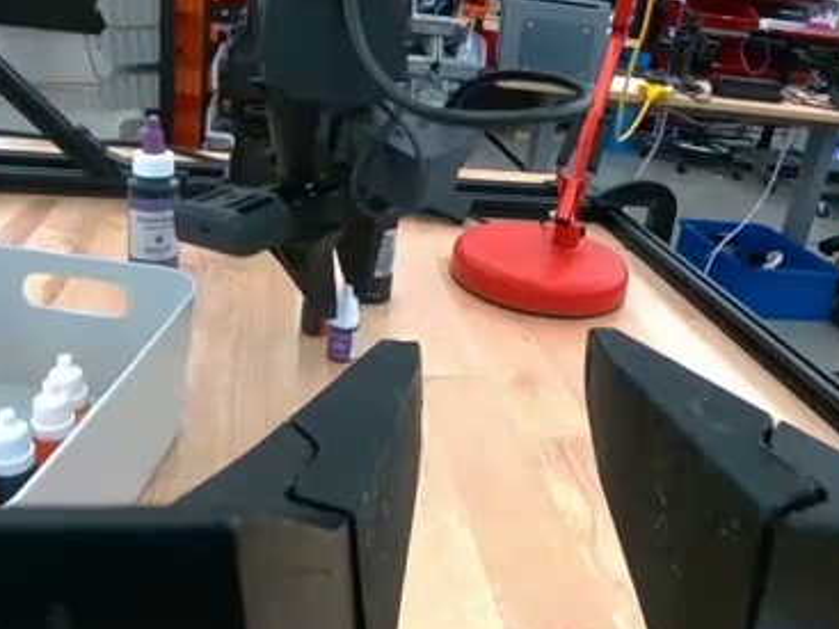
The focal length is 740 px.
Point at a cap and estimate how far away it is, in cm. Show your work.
Location: (10, 442)
Edge pixels: (10, 408), (10, 474)
Apparent size = 474 - 408 = 66 px
True size ≈ 2.7 cm
Distance from the camera = focal length · true size / apparent size = 740 · 2.7 / 66 = 30.3 cm
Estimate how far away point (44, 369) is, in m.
0.38
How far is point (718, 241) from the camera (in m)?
2.90
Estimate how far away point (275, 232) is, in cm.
35.9
